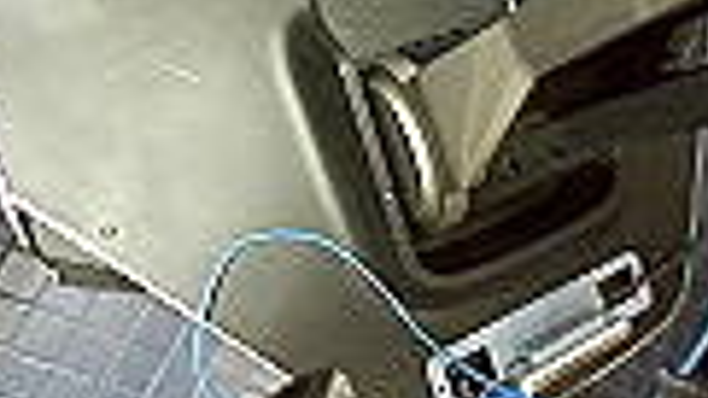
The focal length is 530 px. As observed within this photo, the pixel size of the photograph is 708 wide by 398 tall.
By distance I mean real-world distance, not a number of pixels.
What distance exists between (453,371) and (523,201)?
0.162 m

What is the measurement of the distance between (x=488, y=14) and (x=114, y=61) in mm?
304

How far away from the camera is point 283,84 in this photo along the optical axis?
382 mm

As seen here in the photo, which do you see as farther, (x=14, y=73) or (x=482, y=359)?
(x=482, y=359)

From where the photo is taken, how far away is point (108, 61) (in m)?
0.355

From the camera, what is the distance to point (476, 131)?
0.282m

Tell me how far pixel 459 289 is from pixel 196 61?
0.254 m

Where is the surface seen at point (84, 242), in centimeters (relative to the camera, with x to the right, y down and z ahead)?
(-16.8, 2.7, 34.6)

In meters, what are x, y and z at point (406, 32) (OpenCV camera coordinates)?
(0.044, -0.140, 0.433)

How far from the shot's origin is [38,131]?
0.343 metres

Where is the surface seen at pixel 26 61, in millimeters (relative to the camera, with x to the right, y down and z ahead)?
(-203, -86, 343)

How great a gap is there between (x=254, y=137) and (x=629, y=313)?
0.349 metres

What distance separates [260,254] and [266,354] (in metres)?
0.069

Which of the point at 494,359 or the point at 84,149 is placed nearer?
the point at 84,149

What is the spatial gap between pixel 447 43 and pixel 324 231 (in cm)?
19.3

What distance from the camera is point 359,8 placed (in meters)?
0.425

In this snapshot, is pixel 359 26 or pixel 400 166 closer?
pixel 400 166

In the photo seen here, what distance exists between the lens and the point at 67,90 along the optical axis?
13.73 inches

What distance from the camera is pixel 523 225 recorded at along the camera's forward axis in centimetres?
43.3

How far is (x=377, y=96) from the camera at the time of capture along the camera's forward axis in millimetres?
344

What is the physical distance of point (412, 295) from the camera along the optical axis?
39.0 centimetres
